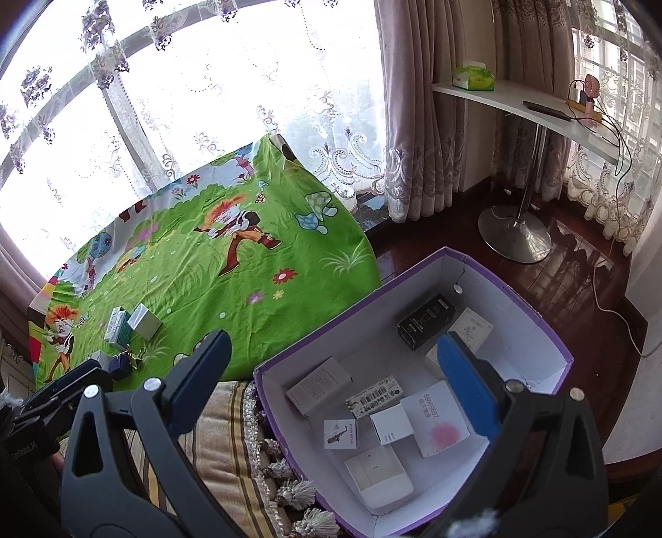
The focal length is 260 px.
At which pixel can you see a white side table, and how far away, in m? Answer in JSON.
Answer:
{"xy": [517, 108], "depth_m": 0.494}

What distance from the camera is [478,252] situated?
1054mm

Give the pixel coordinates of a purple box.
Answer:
[497, 276]

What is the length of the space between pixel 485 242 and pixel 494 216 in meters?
0.200

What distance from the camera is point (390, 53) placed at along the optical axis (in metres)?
0.628

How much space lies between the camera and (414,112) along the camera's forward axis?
760mm

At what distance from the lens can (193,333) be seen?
0.317 m

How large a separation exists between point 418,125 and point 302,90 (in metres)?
0.429

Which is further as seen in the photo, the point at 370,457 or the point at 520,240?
the point at 520,240

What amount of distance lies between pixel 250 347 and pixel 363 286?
0.537 ft

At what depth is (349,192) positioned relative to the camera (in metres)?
1.083

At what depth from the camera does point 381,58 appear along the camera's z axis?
0.691 m

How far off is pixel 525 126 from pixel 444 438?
4.786ft

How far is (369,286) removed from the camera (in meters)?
0.320

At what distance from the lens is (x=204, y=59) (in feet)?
1.632

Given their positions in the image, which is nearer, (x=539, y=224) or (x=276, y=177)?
(x=276, y=177)

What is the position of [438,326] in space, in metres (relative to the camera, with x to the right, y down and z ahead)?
(0.148, 0.099, 0.335)

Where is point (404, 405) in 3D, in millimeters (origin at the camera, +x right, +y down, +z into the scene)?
(87, 185, 271)

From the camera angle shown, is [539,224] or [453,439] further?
[539,224]
